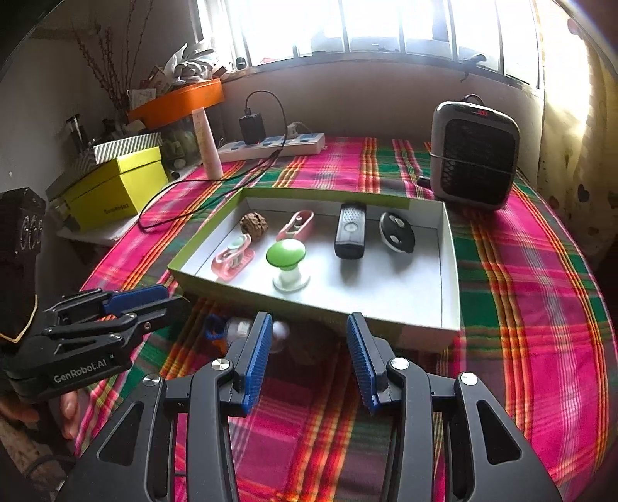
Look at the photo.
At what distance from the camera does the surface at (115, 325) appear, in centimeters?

approximately 9.7 centimeters

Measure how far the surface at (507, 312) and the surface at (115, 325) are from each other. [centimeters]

approximately 28.9 centimeters

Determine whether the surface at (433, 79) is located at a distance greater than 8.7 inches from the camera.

yes

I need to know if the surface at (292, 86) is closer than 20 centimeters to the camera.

no

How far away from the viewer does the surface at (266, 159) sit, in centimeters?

approximately 45.3 centimeters

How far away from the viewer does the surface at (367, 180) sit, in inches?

approximately 12.6 inches

